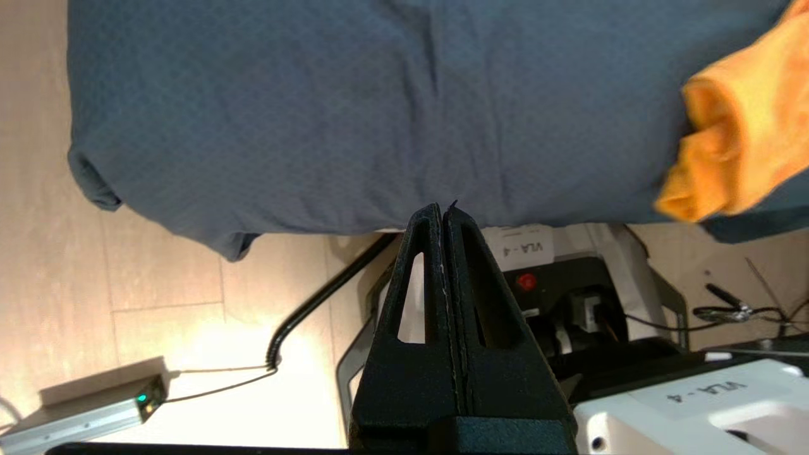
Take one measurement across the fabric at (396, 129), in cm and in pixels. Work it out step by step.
Real span ≈ 41.4 cm
Edges: (72, 129), (689, 129)
Span in the image = 689 - 72 = 617 px
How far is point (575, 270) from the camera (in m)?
0.630
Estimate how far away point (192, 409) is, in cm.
80.5
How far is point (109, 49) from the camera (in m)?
0.229
